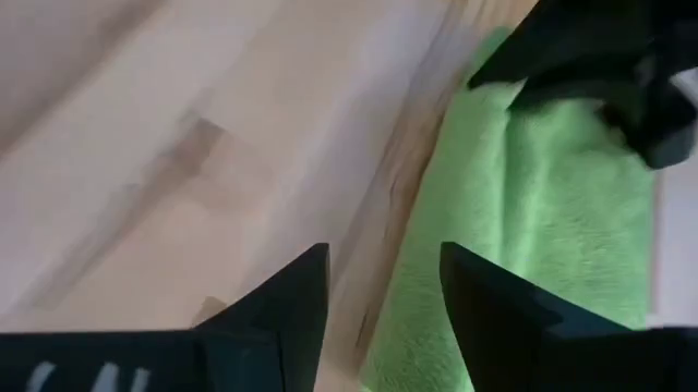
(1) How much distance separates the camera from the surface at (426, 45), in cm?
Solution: Approximately 21.3 cm
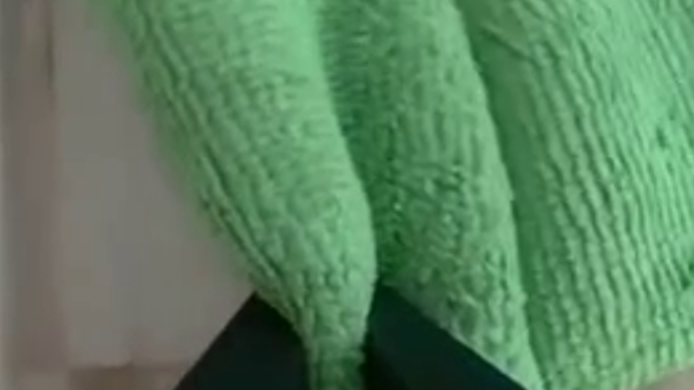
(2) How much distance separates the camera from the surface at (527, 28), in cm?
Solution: Approximately 12.5 cm
